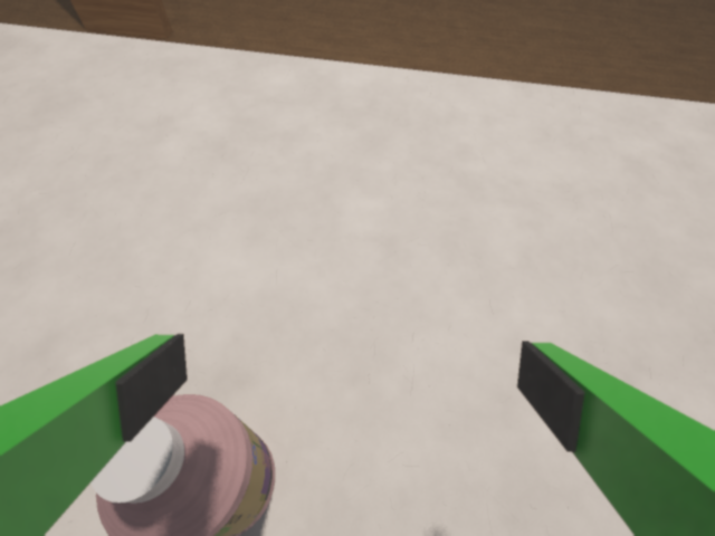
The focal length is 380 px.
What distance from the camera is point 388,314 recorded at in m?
0.337

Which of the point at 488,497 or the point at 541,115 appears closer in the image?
the point at 488,497

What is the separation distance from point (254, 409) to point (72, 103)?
458 millimetres

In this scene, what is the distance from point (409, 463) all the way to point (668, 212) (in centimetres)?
38.6

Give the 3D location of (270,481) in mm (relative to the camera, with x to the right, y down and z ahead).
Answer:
(-56, 139, 250)

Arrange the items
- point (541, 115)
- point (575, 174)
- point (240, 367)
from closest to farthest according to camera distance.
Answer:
point (240, 367) → point (575, 174) → point (541, 115)

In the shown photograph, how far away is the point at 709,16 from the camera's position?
198.5 cm

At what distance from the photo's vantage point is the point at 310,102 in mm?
496

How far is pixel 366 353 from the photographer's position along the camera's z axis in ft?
1.042

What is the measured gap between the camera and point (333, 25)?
1.803 meters

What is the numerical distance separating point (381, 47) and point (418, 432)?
180.8 cm

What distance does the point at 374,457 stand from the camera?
0.906 ft

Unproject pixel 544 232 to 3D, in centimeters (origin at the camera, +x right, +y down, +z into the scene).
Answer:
(19.2, -3.6, 39.3)

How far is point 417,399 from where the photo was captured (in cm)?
29.9

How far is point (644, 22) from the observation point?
1.921 metres

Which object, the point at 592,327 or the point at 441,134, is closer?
the point at 592,327

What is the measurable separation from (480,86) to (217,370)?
48.8 cm
